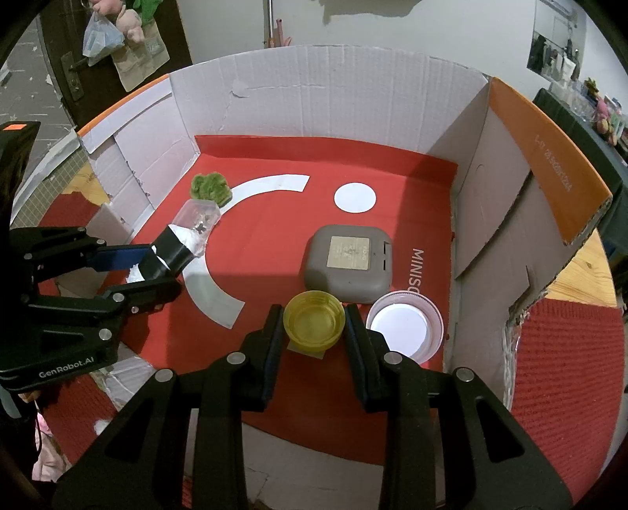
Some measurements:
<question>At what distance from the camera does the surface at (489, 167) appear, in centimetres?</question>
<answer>11.2 centimetres from the camera.</answer>
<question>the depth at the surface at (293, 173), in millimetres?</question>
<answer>Depth: 202 millimetres.</answer>
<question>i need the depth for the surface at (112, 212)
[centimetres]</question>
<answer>Estimated at 15.5 centimetres.</answer>
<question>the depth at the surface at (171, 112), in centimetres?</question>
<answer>About 18.3 centimetres.</answer>
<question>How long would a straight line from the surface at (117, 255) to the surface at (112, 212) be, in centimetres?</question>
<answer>Best guess: 6.0 centimetres.</answer>
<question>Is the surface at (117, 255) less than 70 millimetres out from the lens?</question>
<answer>No</answer>
